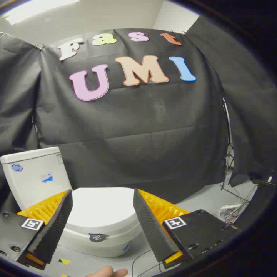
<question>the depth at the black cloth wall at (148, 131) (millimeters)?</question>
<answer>Approx. 846 millimeters</answer>
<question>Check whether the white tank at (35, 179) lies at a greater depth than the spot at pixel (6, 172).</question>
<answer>Yes</answer>
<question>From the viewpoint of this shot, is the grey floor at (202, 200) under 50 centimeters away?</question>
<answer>No</answer>
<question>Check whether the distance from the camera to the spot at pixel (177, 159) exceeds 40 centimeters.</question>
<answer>Yes</answer>
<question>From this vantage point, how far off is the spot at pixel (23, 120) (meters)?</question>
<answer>Approx. 0.591 meters</answer>
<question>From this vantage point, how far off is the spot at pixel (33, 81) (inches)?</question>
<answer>Approx. 26.3 inches</answer>
